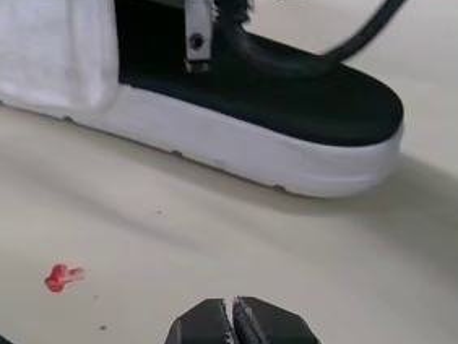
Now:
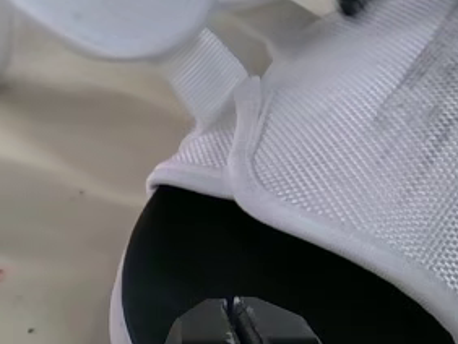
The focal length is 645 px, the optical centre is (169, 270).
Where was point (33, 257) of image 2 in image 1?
[110, 263]
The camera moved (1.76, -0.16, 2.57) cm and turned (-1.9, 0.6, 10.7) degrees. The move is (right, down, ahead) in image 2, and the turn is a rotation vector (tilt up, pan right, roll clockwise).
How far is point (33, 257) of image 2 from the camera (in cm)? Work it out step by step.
Match in image 1: (110, 263)
Lens distortion: small
Corrected for the turn = (110, 263) rotated by (1.9, -0.6, -10.7) degrees = (101, 253)
Disparity in x = 101 - 33 = 68 px
Pixels from centre = 101 - 169 = -68 px
Depth = (focal length * move right - pixels from centre * move ahead) / disparity = (645 * 1.76 - (-68) * 2.57) / 68 = (1135.2 - (-174.76)) / 68 = 1309.96 / 68 = 19.3 cm
